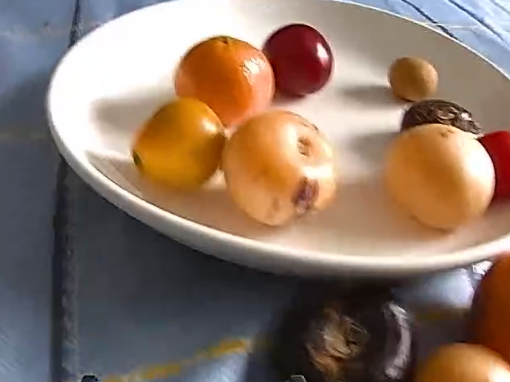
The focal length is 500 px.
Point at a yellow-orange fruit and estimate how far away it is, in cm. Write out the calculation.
Position in the image: (179, 142)
Edges: (151, 182), (212, 111)
Size in pixels = sqrt((212 - 151)^2 + (182 - 111)^2) = 94 px
Actual size: about 3.7 cm
Depth = focal length * actual size / size in pixels = 500 * 3.7 / 94 = 19.7 cm
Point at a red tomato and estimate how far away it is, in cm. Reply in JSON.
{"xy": [507, 163], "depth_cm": 18.9}
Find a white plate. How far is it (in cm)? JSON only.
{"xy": [111, 113], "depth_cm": 24.7}
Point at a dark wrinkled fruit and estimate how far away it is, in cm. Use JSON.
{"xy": [347, 352], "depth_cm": 14.7}
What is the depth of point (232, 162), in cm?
17.8
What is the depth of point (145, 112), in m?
0.26
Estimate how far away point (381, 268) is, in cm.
14.7
